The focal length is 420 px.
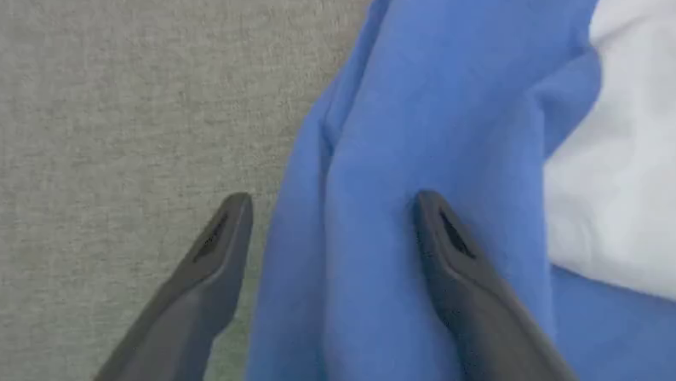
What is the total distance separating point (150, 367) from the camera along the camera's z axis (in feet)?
0.20

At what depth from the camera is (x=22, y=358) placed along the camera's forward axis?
125 mm

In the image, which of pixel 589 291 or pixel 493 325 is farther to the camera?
pixel 589 291

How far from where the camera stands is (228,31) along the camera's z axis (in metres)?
0.14

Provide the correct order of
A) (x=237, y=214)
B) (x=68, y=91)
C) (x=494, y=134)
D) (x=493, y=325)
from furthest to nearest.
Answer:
1. (x=68, y=91)
2. (x=494, y=134)
3. (x=237, y=214)
4. (x=493, y=325)

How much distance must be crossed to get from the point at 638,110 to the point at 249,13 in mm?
124

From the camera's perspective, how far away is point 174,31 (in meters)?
0.14

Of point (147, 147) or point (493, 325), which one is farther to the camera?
point (147, 147)

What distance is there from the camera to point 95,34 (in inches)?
5.65

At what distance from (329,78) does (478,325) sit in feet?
0.30

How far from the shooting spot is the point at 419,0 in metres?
0.12

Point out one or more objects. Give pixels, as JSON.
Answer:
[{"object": "blue cloth", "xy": [373, 293]}]

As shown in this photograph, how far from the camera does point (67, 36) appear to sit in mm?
144

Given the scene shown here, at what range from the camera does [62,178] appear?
0.438 ft

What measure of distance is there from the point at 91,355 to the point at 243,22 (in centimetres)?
11.8

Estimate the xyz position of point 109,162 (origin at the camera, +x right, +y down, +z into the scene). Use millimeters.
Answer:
(-76, -9, 134)

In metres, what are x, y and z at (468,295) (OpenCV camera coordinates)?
(0.024, 0.019, 0.077)
